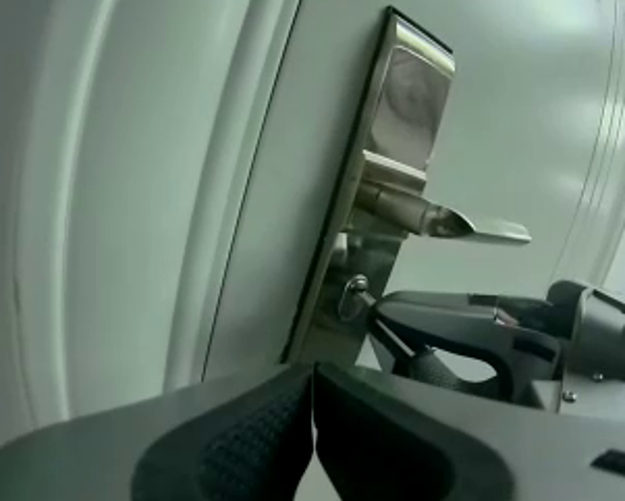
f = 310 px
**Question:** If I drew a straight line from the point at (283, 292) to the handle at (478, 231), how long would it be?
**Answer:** 13.2 cm

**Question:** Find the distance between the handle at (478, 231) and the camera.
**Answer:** 18.0 cm

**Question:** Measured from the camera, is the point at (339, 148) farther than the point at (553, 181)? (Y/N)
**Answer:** N

